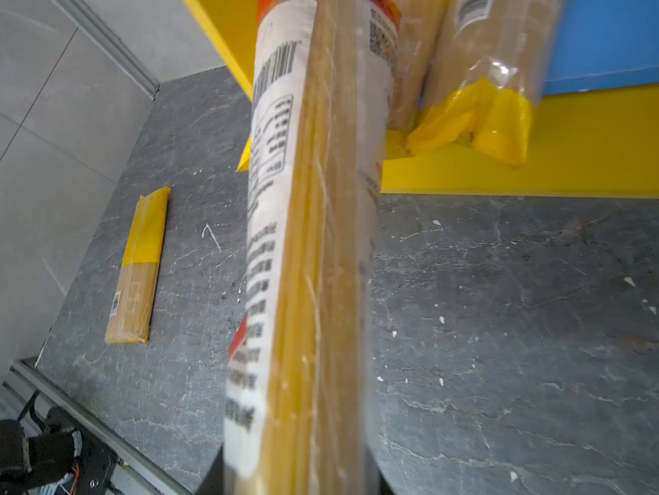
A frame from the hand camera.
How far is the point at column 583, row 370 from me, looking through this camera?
26.3 centimeters
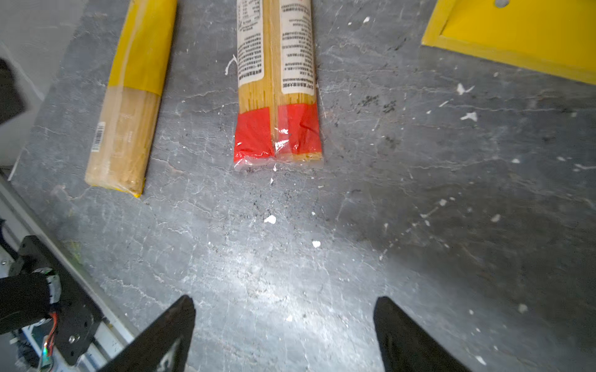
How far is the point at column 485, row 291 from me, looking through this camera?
16.0 centimeters
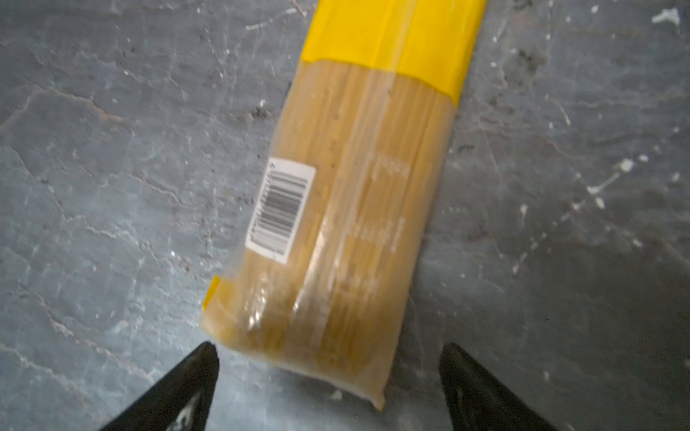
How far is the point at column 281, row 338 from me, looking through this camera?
9.8 centimeters
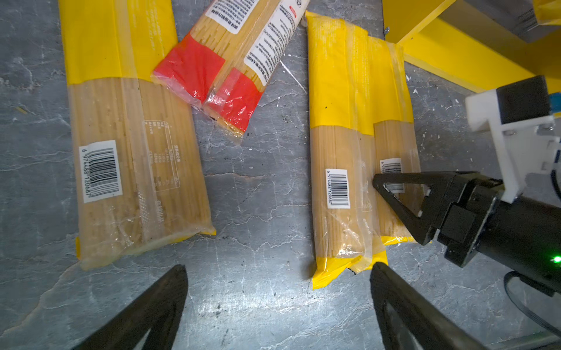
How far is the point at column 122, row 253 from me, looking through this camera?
13.7 centimeters
